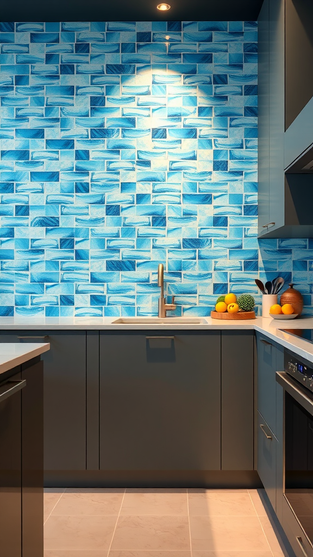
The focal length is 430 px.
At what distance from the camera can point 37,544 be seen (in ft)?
4.90

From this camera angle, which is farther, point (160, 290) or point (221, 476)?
point (160, 290)

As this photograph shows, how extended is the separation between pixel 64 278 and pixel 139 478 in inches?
53.6

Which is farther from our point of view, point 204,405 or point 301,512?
point 204,405

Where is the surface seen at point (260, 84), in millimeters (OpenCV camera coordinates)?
(684, -1277, 2836)

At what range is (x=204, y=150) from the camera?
116 inches

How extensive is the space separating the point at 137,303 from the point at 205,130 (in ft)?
4.17

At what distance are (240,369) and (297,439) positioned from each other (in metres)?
0.84

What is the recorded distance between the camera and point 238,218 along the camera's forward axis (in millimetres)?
2945

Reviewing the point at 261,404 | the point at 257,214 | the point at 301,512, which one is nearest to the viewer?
the point at 301,512

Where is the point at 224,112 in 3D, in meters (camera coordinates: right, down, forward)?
(0.47, -1.13, 2.94)

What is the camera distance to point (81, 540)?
1932mm

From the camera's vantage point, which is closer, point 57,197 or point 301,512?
point 301,512

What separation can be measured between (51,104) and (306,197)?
6.03ft

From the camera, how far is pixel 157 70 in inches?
116

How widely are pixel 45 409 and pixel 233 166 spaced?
6.43ft

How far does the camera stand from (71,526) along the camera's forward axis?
6.70 feet

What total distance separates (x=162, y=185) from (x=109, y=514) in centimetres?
200

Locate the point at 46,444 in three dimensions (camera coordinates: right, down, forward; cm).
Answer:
(-62, 94, 244)

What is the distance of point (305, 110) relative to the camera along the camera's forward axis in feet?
6.18

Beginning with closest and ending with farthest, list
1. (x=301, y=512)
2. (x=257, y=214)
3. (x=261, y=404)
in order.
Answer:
(x=301, y=512) < (x=261, y=404) < (x=257, y=214)

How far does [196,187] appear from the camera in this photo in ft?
9.67

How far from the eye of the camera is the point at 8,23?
3.00 meters
